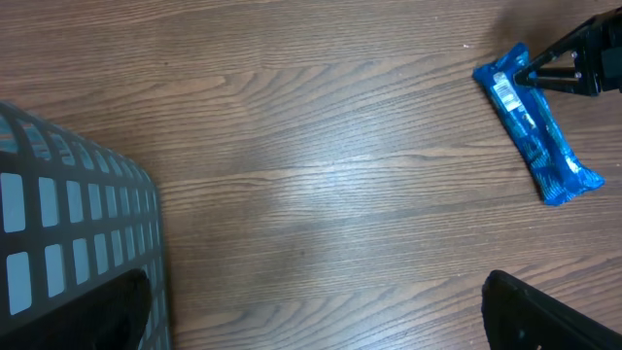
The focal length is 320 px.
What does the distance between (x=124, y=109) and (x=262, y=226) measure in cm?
22.1

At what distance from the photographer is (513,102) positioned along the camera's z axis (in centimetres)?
38.3

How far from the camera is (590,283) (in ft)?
1.320

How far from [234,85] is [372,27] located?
7.56 inches

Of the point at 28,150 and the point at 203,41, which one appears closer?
the point at 28,150

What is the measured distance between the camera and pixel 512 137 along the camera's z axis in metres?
0.407

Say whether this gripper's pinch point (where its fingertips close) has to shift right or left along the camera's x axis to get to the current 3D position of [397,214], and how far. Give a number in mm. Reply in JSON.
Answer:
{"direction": "right", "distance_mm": 107}

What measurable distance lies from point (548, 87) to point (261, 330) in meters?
0.432

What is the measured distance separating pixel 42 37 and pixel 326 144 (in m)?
0.371

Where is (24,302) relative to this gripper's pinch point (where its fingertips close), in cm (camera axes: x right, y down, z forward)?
(-13.1, 2.4, 4.8)

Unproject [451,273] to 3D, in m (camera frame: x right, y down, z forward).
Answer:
(0.173, 0.122, 0.393)

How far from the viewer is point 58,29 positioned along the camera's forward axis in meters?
0.383

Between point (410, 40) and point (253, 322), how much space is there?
15.97 inches

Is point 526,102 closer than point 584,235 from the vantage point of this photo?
Yes

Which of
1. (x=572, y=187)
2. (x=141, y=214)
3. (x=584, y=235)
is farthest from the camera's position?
(x=584, y=235)

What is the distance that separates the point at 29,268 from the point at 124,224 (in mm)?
112

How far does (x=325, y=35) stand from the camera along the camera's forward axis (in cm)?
40.2

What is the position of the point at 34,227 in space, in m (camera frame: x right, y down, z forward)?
(-0.139, 0.026, 0.156)

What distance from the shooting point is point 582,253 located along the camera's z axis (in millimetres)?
404

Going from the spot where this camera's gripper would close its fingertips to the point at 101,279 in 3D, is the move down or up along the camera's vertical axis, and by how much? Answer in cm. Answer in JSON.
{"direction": "down", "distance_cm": 3.6}

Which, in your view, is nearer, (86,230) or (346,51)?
(86,230)

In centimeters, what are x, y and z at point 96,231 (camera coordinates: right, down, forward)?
(-14.7, 3.8, 21.3)

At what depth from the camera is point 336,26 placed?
0.404 metres

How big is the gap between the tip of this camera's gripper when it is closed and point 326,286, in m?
0.307

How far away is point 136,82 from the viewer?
0.385 m

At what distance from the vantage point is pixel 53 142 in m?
0.186

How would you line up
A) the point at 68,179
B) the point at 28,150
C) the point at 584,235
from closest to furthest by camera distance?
the point at 28,150 < the point at 68,179 < the point at 584,235
